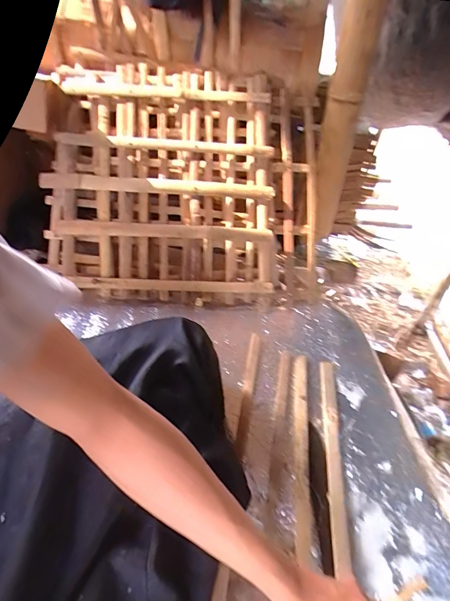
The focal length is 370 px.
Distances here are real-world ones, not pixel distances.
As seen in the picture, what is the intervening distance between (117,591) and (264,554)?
158 mm

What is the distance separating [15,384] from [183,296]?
0.566 m

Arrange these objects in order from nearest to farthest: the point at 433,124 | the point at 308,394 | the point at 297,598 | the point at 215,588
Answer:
the point at 297,598 < the point at 215,588 < the point at 308,394 < the point at 433,124

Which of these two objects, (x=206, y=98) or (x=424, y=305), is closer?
(x=206, y=98)

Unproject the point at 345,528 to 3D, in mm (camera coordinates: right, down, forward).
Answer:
(168, 318, 518)

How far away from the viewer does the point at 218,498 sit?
0.398 meters

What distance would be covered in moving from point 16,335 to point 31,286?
0.040 meters

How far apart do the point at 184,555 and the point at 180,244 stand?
0.595 m

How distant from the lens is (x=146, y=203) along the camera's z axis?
0.835 meters

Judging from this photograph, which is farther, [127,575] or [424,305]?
[424,305]

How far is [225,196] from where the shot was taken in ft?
2.736

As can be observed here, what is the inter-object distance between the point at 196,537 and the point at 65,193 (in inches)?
28.53

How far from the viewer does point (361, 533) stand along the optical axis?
0.509 metres

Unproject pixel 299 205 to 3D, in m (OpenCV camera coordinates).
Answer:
(0.192, -0.242, 0.948)

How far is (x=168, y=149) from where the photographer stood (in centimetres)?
82.0

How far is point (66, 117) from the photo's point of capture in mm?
815

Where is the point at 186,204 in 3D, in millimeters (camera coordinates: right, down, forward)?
(-87, -218, 845)

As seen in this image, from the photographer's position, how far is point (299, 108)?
849mm

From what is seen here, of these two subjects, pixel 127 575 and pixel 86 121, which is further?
pixel 86 121

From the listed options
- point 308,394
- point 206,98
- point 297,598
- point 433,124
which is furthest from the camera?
point 433,124

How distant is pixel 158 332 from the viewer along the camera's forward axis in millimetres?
546

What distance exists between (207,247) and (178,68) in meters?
0.397

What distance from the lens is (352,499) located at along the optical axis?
542mm
